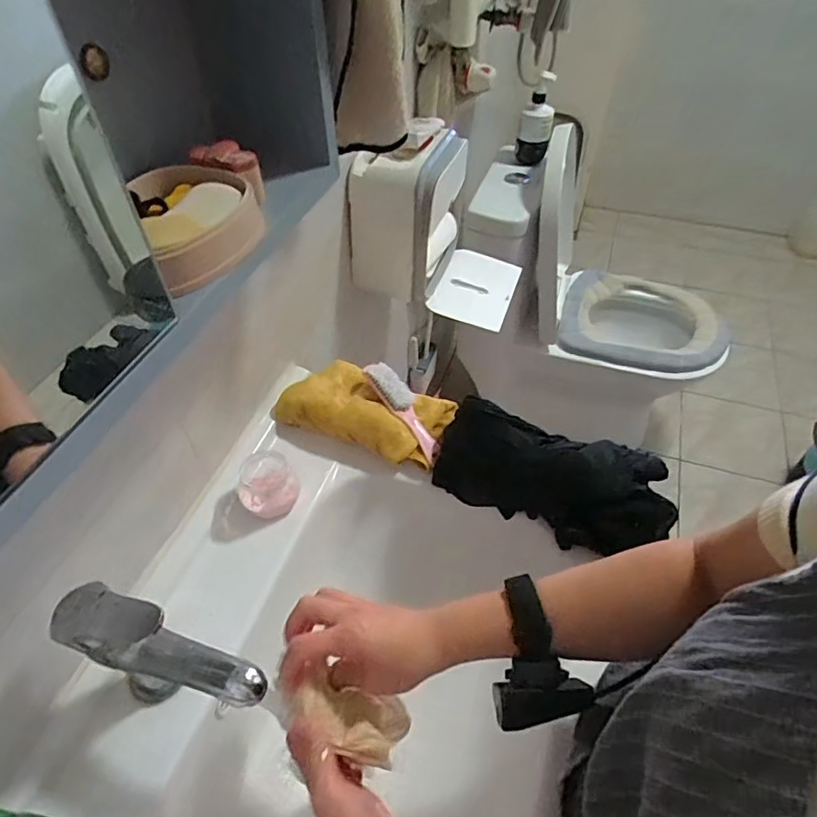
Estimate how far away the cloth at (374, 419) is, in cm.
71.1
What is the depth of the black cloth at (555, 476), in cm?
61.9
